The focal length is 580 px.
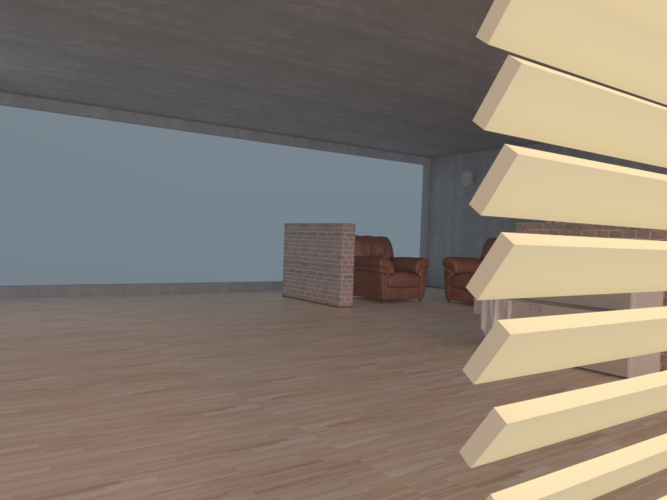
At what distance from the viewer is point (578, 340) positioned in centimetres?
48

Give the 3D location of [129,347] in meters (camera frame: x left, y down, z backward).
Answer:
(1.51, 0.72, -4.26)

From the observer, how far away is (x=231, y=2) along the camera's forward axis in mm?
4006

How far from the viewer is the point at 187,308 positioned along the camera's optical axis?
658 centimetres

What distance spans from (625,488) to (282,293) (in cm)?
650

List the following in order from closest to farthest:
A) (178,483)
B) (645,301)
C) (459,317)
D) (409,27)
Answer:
(178,483) < (645,301) < (409,27) < (459,317)

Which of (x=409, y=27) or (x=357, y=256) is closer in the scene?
(x=409, y=27)

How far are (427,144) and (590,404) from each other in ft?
30.8

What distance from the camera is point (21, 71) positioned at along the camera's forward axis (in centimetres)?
595

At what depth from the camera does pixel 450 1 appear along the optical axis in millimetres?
3856

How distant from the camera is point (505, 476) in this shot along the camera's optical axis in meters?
2.14

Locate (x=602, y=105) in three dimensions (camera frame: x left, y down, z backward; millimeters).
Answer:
(-226, -121, -484)

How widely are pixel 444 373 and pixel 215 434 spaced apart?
1.81 meters

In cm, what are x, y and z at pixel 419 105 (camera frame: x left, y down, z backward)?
(-102, -171, -685)

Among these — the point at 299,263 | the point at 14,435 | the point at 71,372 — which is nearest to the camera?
the point at 14,435

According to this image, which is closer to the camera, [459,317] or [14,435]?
[14,435]

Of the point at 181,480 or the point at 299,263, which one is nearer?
the point at 181,480

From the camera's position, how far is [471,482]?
2.09 meters

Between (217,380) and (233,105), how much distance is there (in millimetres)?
4581

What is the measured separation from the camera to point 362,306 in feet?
24.5

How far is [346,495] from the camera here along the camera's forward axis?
1.94 meters

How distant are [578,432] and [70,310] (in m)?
6.34

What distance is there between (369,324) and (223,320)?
147 centimetres
